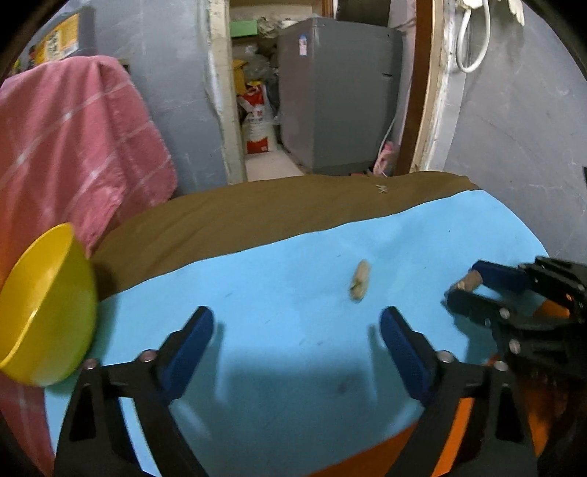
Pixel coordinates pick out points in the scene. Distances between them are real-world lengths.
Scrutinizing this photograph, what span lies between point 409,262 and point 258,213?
0.428ft

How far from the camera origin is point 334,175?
1167 mm

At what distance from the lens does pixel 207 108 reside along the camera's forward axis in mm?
455

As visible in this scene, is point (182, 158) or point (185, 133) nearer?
point (185, 133)

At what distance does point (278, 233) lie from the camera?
0.173 metres

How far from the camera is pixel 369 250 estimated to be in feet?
0.535

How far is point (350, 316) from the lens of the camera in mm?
133

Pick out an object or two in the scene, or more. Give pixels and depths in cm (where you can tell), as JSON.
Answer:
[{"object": "pink checked cloth", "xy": [73, 153]}, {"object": "yellow bowl", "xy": [44, 307]}, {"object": "pale crumpled scrap", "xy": [360, 280], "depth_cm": 14.0}]

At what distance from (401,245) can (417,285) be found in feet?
0.115

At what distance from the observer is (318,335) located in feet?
0.412

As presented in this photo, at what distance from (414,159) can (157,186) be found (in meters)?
0.912

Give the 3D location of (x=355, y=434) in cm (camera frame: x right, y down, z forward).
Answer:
(3.1, 9.6, 8.2)

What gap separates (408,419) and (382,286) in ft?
0.301

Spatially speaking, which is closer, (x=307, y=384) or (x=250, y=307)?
(x=307, y=384)

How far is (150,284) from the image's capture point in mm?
146

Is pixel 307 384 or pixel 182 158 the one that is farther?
pixel 182 158

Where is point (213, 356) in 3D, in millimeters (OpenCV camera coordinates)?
(-47, 63, 113)

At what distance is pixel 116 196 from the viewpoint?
0.254 meters
